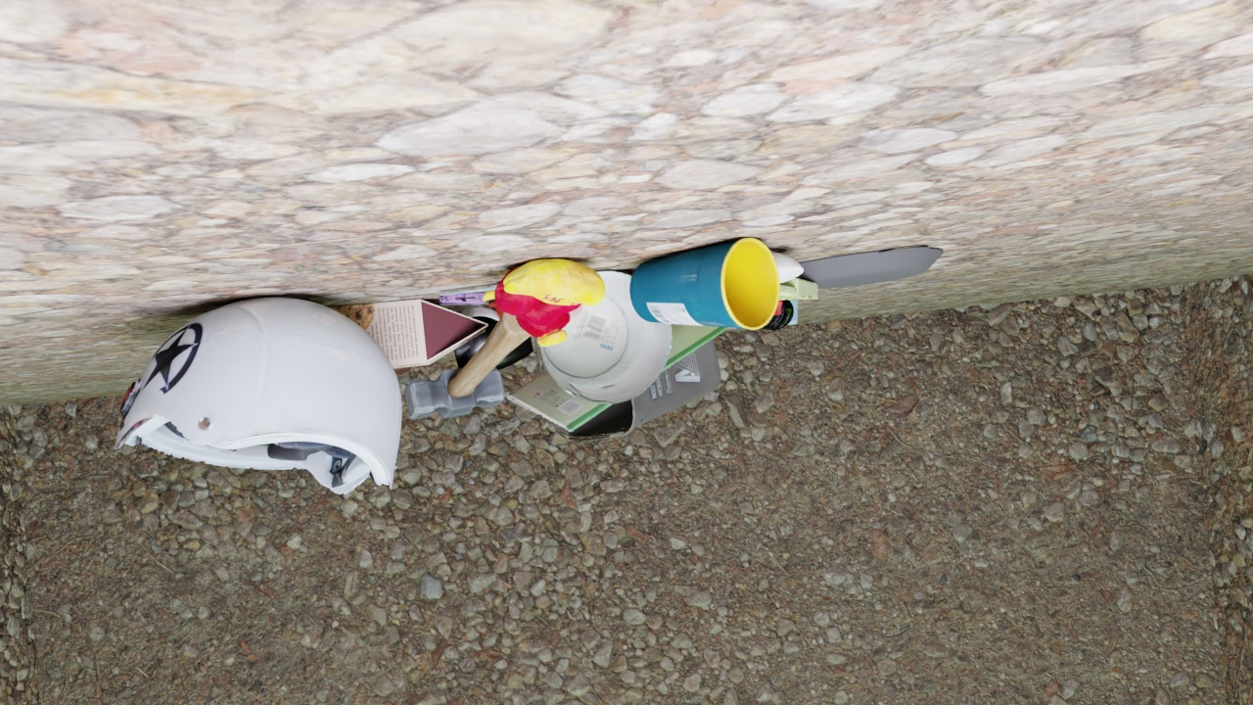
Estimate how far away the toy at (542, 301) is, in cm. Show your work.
Edges: (586, 265), (524, 331)
Real size ≈ 8.1 cm
Apparent size = √((586 - 524)² + (331 - 265)²) = 91 px
Focal length ≈ 900 px
Distance from the camera = focal length × real size / apparent size = 900 × 8.1 / 91 = 80.1 cm
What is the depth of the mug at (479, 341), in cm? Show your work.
Edges: (454, 351), (533, 351)
Real size ≈ 10.4 cm
Apparent size = 533 - 454 = 79 px
Distance from the camera = focal length × real size / apparent size = 900 × 10.4 / 79 = 118.5 cm
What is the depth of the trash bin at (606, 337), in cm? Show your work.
Edges: (631, 276), (551, 376)
Real size ≈ 13.8 cm
Apparent size = √((631 - 551)² + (376 - 276)²) = 128 px
Distance from the camera = focal length × real size / apparent size = 900 × 13.8 / 128 = 97.0 cm
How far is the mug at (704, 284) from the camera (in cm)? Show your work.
Edges: (630, 284), (779, 284)
Real size ≈ 13.3 cm
Apparent size = 779 - 630 = 149 px
Distance from the camera = focal length × real size / apparent size = 900 × 13.3 / 149 = 80.3 cm
